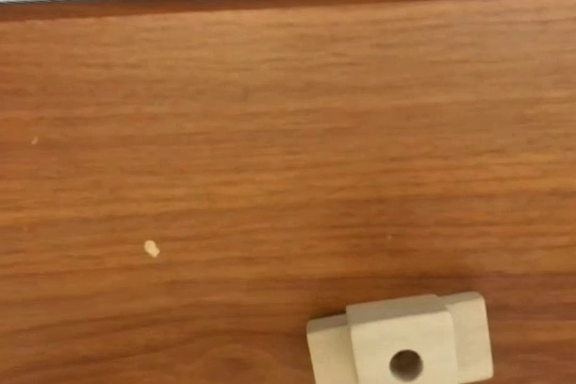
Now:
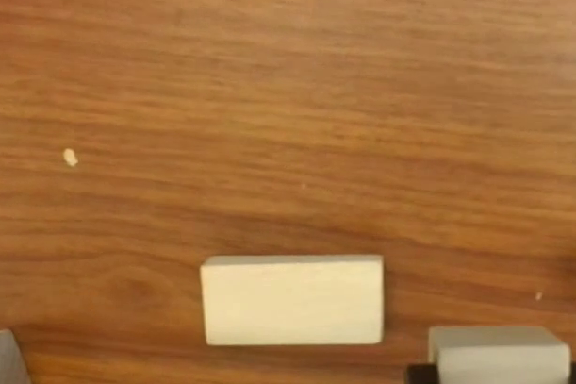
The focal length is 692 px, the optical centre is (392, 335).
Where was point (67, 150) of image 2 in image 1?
[147, 242]
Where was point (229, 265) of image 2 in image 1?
[334, 327]
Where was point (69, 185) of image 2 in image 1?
[153, 276]
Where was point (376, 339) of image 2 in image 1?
[489, 374]
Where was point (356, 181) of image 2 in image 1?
[440, 225]
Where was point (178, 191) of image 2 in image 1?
[265, 263]
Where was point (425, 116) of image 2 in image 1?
[500, 151]
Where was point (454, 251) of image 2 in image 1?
[544, 276]
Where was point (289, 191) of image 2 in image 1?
[376, 245]
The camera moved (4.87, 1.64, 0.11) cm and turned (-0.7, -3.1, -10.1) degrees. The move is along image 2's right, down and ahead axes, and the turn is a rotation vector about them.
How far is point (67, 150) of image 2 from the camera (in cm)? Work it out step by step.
In image 1: (147, 242)
Lens distortion: small
Corrected for the turn = (147, 242) rotated by (0.7, 3.1, 10.1) degrees = (208, 197)
Parallax in x = 208 - 67 = 141 px
Pixels from centre = 208 - 392 = -184 px
Depth = (focal length × move right - pixels from centre × move ahead) / parallax = (692 × 4.87 - (-184) × 0.11) / 141 = (3370.04 - (-20.24)) / 141 = 3390.28 / 141 = 24.0 cm
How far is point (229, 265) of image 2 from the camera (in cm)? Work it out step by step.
In image 1: (334, 327)
Lens distortion: small
Corrected for the turn = (334, 327) rotated by (0.7, 3.1, 10.1) degrees = (374, 312)
Parallax in x = 374 - 229 = 145 px
Pixels from centre = 374 - 392 = -18 px
Depth = (focal length × move right - pixels from centre × move ahead) / parallax = (692 × 4.87 - (-18) × 0.11) / 145 = (3370.04 - (-1.98)) / 145 = 3372.02 / 145 = 23.3 cm
